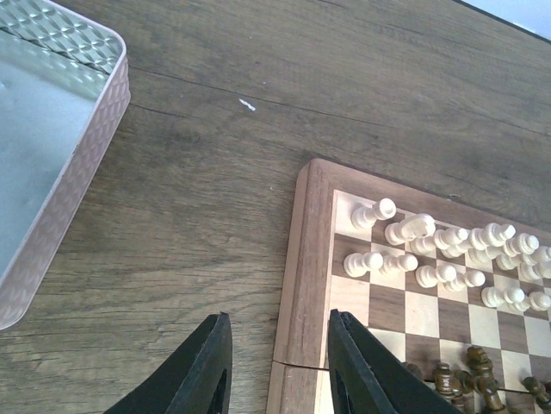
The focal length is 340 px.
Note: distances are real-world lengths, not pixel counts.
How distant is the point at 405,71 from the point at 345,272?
246 mm

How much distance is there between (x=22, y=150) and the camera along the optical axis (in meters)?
0.205

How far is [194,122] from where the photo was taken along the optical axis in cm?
25.2

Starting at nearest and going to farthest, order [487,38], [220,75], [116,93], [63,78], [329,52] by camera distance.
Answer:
[116,93]
[63,78]
[220,75]
[329,52]
[487,38]

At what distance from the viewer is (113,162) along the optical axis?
0.223 meters

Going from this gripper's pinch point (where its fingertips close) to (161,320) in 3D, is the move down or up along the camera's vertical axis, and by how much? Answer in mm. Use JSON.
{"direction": "down", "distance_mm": 33}

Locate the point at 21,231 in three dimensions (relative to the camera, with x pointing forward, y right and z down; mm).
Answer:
(193, -149, 12)

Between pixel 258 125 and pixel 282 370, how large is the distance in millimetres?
179

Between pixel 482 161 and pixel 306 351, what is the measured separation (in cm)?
28.8

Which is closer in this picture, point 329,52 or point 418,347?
point 418,347

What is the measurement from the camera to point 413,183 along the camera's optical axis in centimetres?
31.4

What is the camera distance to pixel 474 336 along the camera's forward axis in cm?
25.5

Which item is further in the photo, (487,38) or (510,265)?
(487,38)

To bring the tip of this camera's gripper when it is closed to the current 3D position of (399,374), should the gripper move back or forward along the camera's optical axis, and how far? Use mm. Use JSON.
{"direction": "back", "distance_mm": 36}

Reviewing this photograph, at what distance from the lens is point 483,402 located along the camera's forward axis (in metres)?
0.238

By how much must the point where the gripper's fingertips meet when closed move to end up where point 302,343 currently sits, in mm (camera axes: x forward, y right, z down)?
(111, 14, 47)

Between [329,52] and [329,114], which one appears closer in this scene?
[329,114]

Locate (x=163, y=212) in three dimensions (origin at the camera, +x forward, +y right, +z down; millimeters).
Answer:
(225, -77, 2)

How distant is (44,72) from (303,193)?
0.637 ft

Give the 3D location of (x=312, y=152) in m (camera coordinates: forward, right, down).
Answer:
(0.283, 0.028, -0.048)

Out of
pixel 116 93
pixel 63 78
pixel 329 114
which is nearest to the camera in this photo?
pixel 116 93

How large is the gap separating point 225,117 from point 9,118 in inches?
5.48

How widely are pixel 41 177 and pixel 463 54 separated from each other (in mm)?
454

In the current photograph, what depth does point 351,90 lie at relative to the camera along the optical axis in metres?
0.320

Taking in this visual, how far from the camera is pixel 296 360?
0.202 meters

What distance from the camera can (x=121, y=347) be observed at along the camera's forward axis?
0.636 ft

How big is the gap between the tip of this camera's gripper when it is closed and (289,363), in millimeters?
120
